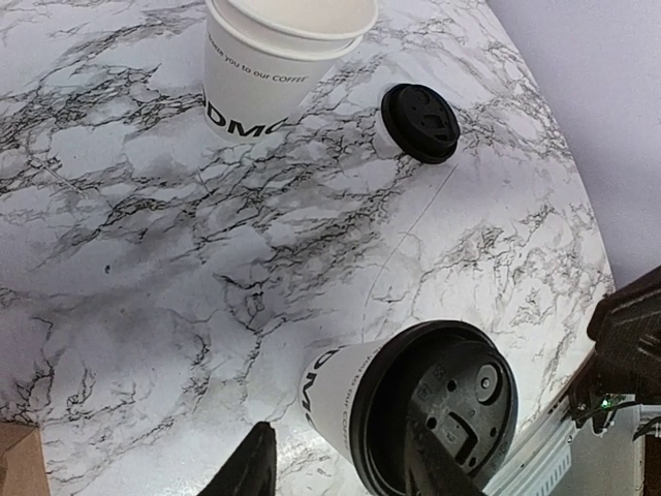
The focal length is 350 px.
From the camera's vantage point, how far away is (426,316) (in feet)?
0.91

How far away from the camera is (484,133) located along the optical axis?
0.37 meters

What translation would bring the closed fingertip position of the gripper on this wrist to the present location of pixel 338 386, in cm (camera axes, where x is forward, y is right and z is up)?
(5.7, 0.0, -0.7)

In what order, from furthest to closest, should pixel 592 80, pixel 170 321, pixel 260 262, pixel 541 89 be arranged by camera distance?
pixel 541 89
pixel 592 80
pixel 260 262
pixel 170 321

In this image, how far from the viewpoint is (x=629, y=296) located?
83 millimetres

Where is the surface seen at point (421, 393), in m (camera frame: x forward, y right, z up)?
(0.118, 0.031, -0.050)

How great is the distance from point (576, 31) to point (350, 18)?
608 millimetres

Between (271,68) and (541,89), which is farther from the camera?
(541,89)

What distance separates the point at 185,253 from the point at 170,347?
6.0cm

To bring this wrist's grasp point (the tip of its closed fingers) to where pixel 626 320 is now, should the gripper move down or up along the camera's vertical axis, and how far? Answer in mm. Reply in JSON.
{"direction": "up", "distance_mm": 33}

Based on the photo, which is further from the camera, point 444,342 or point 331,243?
point 331,243

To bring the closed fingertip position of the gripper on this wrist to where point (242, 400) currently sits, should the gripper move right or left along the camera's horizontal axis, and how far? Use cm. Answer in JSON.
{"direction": "left", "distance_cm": 6.1}

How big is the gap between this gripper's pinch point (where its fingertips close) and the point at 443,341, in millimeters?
63

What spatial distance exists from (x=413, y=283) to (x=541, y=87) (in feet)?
1.84

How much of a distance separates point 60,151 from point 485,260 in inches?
14.67

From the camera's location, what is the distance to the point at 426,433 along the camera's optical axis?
0.08m

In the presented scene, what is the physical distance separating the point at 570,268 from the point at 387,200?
30.8 cm

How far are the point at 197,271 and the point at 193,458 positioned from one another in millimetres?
120

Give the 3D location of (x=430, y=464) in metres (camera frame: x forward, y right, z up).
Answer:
(0.067, 0.021, -0.047)

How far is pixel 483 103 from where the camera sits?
1.286 ft

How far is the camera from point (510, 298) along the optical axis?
0.33m

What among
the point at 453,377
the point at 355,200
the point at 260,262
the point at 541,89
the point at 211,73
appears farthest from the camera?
the point at 541,89

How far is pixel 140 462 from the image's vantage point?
16.5 cm

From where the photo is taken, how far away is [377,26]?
34.0 centimetres

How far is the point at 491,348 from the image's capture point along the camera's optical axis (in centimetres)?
14.0

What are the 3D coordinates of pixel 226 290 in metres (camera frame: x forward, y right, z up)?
(0.214, -0.070, -0.023)

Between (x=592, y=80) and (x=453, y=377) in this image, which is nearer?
(x=453, y=377)
